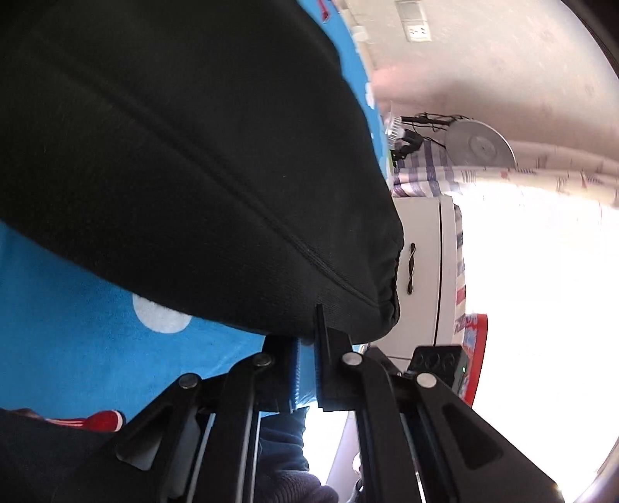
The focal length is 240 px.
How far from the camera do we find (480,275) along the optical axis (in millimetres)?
525

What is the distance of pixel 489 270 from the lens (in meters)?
0.52

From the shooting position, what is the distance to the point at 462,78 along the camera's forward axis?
22.17 inches

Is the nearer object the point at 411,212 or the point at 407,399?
the point at 407,399

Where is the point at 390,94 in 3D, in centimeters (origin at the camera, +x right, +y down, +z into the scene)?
(32.3, -63.8, 75.0)

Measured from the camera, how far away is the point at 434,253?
52.6 cm

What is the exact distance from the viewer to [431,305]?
0.48 m

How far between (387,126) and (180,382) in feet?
2.37

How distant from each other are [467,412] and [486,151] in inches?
36.10

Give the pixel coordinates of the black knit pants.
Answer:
(186, 155)

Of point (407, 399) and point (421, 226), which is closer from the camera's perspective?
point (407, 399)

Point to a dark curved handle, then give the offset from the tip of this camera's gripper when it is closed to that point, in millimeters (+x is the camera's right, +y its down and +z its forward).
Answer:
(411, 269), offset (246, -2, 405)

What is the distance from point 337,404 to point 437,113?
1.07m

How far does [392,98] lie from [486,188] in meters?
0.53

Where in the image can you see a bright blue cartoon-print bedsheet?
(77, 329)

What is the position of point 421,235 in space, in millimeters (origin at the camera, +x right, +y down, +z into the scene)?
(285, -51, 560)

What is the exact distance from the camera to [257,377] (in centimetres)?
7.3

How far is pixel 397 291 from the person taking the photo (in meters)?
0.53

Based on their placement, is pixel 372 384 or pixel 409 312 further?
pixel 409 312

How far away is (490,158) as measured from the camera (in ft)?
2.04
